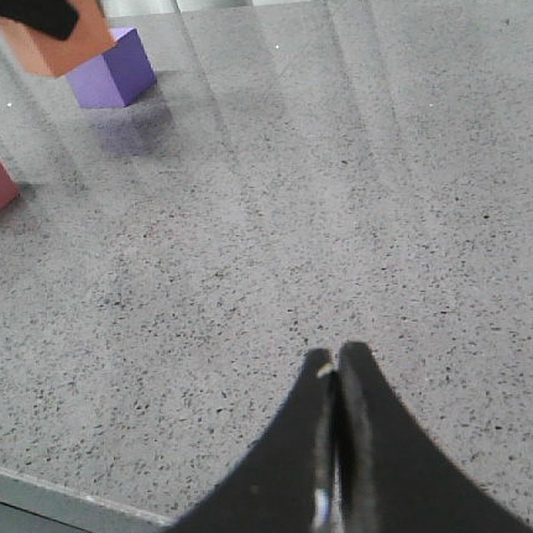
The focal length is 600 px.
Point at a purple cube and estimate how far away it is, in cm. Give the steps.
Pixel: (118, 76)
Edges: (79, 102), (143, 47)
Span in the image = √((143 - 79)² + (102 - 47)²) = 84 px
Physical span ≈ 9.1 cm
Depth = focal length × physical span / span in the image = 600 × 9.1 / 84 = 65.0 cm
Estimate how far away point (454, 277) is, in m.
0.325
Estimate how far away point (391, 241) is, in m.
0.361
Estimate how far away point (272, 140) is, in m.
0.501
